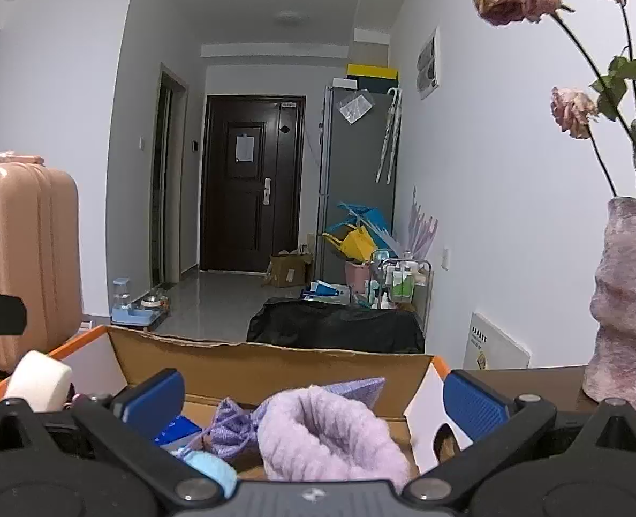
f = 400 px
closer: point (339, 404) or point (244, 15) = point (339, 404)
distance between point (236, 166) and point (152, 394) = 475.5 cm
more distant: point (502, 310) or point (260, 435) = point (502, 310)
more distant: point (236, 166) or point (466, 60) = point (236, 166)
